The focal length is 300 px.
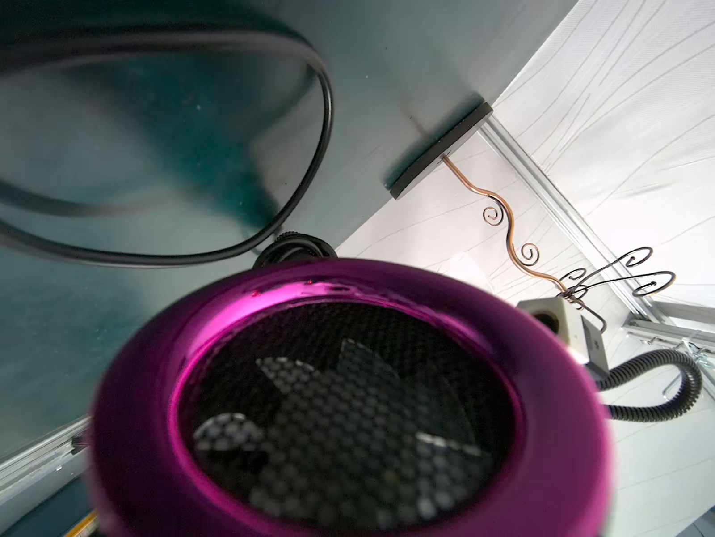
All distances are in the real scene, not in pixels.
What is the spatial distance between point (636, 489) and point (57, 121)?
3.513 ft

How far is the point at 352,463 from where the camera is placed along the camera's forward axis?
0.069 m

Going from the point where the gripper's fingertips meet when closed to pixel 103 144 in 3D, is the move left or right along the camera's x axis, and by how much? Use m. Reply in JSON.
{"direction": "left", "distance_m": 0.060}

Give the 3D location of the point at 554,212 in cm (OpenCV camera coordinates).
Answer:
(44.8, -12.1, 71.6)

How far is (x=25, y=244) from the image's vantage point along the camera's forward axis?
7.7 cm

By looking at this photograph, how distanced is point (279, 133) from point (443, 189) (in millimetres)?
658

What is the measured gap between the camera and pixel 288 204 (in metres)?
0.151

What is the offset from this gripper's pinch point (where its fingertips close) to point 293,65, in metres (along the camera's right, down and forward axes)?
(-0.016, -0.113, 0.005)

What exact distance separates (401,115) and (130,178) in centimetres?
19.9

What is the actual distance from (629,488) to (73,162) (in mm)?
1058

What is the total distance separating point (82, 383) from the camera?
0.199 m

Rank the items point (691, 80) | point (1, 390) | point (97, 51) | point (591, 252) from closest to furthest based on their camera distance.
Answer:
point (97, 51) → point (1, 390) → point (691, 80) → point (591, 252)

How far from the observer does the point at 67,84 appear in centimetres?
5.7

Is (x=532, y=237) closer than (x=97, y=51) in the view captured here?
No

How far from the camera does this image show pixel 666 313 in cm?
68.8

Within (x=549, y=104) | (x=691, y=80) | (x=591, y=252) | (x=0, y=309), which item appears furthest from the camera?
(x=591, y=252)

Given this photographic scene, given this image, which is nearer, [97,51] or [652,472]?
[97,51]

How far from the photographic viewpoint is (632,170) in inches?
20.80

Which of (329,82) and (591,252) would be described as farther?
(591,252)

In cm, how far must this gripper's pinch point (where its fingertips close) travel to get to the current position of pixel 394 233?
65.3

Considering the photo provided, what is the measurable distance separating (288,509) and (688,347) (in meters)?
0.826

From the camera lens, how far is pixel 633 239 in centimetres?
62.6

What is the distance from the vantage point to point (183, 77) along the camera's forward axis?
7.5 cm

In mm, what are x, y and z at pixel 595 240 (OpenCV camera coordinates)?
(525, -59, 702)

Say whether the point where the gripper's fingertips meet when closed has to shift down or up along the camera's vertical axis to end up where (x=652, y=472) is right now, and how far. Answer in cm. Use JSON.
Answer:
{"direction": "down", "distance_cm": 37.5}

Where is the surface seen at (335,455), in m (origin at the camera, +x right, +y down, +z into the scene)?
(-0.005, 0.040, 0.071)

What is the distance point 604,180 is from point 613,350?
384 mm
